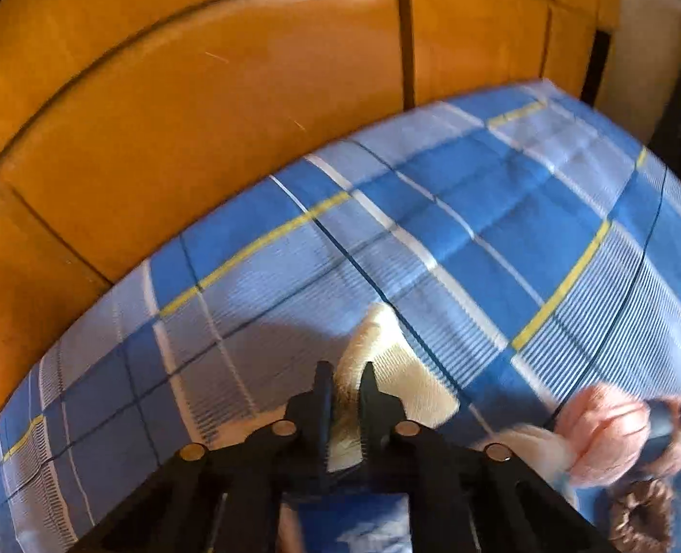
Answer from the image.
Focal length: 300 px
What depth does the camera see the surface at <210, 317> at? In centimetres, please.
about 17.1 centimetres
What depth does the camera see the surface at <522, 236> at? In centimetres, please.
about 17.3 centimetres
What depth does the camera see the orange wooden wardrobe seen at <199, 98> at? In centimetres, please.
about 17.1 centimetres
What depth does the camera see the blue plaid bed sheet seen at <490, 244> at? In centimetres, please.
about 17.2 centimetres
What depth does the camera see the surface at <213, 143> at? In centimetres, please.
about 20.4 centimetres
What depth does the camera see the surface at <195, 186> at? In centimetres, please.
about 22.0 centimetres
